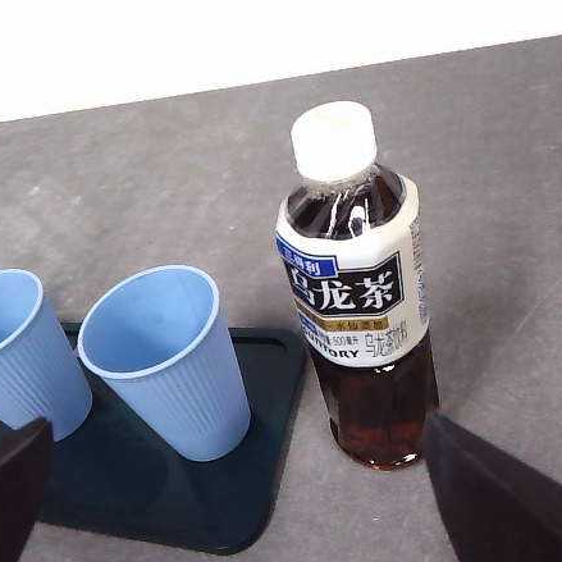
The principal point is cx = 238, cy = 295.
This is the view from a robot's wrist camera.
**Question:** vector from the fingertips to the bottle, camera axes (x right, y down, z forward), in cm?
**Answer:** (4.1, -5.0, 9.8)

